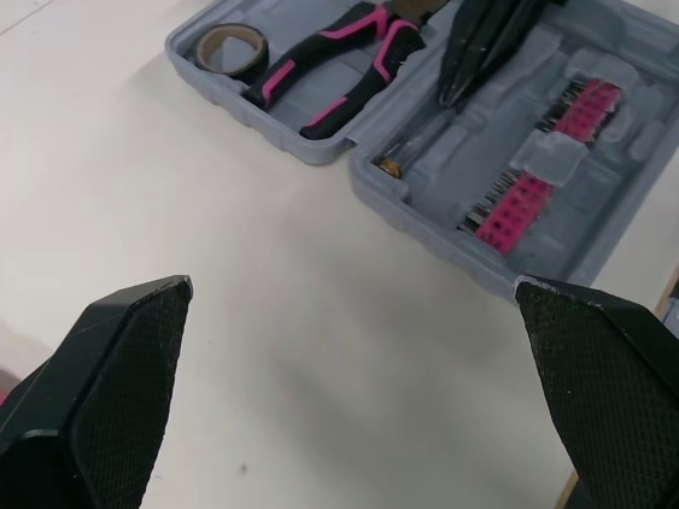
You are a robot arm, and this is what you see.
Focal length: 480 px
| the tape roll width estimate (inches) | 1.7 |
| distance the tape roll at (210, 41) to the black-and-pink pliers at (392, 21) (inches) | 4.2 |
| the tape roll observed depth (inches) | 10.8 |
